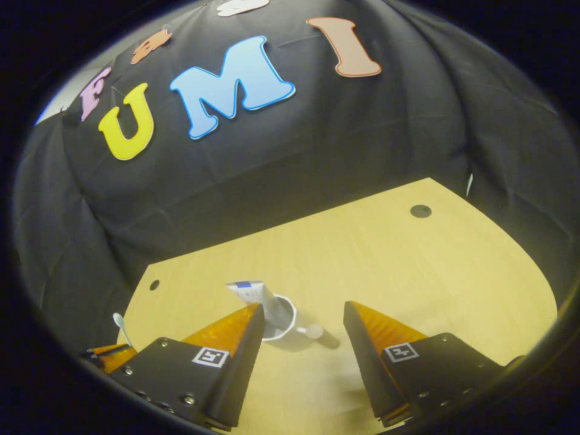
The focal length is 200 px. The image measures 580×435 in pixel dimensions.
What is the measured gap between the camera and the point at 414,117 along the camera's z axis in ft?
1.563

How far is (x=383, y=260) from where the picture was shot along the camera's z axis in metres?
0.341

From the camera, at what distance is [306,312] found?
30.4 cm

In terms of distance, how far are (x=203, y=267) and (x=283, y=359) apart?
0.377 metres

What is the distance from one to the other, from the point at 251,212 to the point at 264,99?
1.345 ft

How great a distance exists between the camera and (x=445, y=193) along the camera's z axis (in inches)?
16.67

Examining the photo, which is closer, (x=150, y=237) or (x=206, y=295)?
(x=206, y=295)

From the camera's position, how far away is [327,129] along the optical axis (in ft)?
1.654

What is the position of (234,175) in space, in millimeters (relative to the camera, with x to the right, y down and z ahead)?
(-172, -148, 571)

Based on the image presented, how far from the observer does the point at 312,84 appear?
0.423m

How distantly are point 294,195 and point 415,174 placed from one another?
18.18 inches

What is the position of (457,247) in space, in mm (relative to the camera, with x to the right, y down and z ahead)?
(334, 66, 277)

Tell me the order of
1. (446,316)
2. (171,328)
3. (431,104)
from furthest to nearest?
(431,104) → (171,328) → (446,316)

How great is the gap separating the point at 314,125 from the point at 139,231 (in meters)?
0.824

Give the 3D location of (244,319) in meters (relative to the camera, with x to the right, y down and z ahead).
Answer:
(-0.033, 0.079, 0.114)

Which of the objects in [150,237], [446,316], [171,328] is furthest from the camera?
[150,237]

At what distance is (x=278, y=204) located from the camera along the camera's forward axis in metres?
0.623

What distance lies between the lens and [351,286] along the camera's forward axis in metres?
0.320

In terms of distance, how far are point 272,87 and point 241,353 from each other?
0.606 metres

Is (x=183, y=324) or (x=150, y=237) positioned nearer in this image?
(x=183, y=324)

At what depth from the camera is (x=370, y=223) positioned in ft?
1.475

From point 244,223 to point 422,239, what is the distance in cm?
54.2

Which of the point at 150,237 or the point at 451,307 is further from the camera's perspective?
the point at 150,237
